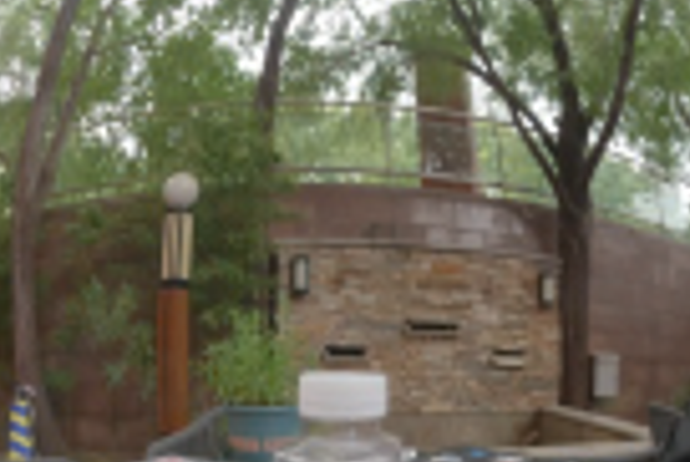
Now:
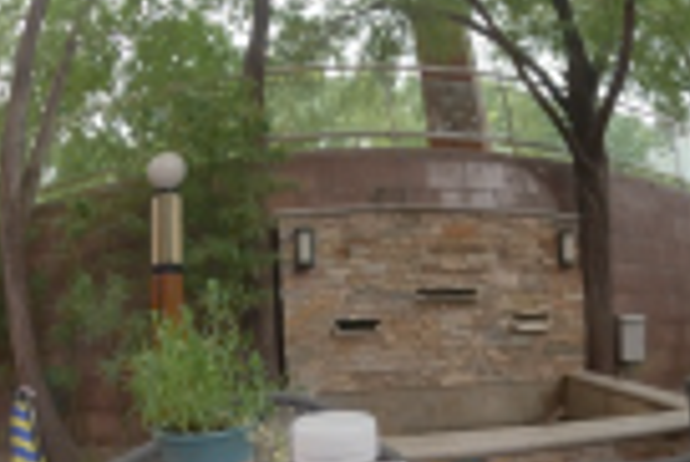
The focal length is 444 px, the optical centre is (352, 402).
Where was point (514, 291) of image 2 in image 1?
[495, 328]
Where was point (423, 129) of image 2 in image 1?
[416, 167]
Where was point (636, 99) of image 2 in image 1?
[625, 146]
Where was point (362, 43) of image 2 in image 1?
[365, 78]
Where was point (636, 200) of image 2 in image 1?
[617, 245]
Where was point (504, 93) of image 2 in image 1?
[497, 136]
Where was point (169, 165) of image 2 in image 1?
[184, 184]
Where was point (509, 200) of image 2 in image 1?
[495, 241]
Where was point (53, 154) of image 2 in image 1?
[61, 161]
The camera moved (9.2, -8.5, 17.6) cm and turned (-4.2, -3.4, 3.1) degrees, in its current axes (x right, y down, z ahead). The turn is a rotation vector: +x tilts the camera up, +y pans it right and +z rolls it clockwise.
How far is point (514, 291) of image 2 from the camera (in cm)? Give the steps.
Same point in image 1: (495, 328)
Lens distortion: too large to triangulate
Depth: about 332.0 cm
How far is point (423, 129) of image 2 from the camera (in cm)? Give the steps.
Same point in image 1: (416, 167)
Lens distortion: too large to triangulate
Depth: about 296.6 cm
